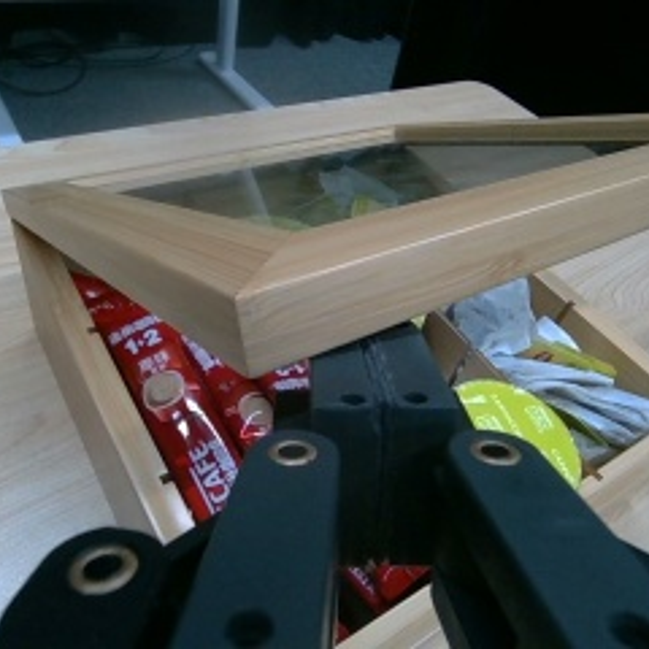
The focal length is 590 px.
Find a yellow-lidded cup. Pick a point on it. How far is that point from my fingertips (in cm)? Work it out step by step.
Where the fingertips would meet: pixel (350, 363), depth ≈ 11.4 cm
Yellow-lidded cup: pixel (517, 417), depth ≈ 21.1 cm
Ahead = object depth − fingertip depth = 21.1 − 11.4 = 9.7 cm
Right of the fingertips ≈ 6.9 cm
Down from the fingertips ≈ 2.6 cm
Straight-line distance = √(ahead² + right² + down²) = √(9.7² + 6.9² + 2.6²) = 12.2 cm
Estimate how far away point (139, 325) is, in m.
0.225
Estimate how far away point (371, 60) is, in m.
2.393
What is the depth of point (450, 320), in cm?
28.7
